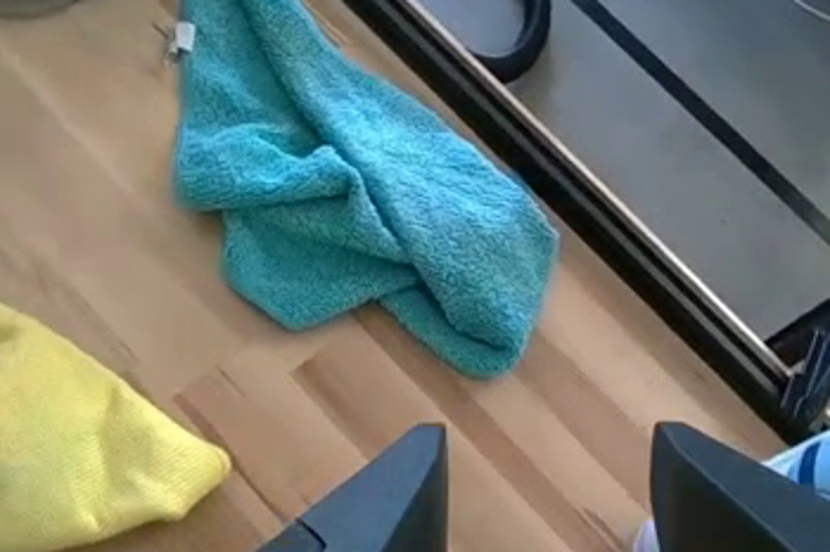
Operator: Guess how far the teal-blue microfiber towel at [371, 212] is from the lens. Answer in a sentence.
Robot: Looking through the camera, the teal-blue microfiber towel at [371, 212] is about 36.9 centimeters away.
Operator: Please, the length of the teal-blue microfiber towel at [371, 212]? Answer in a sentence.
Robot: The longest visible dimension of the teal-blue microfiber towel at [371, 212] is 23.2 centimeters.
